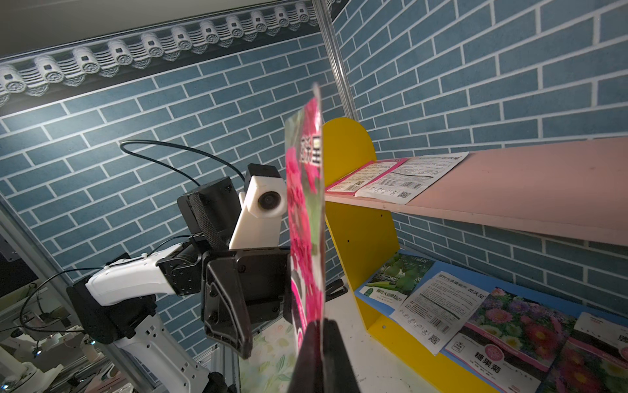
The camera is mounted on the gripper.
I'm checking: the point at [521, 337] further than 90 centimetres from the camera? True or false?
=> false
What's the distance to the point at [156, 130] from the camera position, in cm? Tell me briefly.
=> Looks like 62.7 centimetres.
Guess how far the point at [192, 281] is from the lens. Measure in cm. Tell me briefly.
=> Approximately 31.7 centimetres.
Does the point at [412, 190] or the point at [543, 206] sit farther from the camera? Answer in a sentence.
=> My answer is the point at [412, 190].
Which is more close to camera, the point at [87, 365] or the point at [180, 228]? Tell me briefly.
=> Looks like the point at [180, 228].
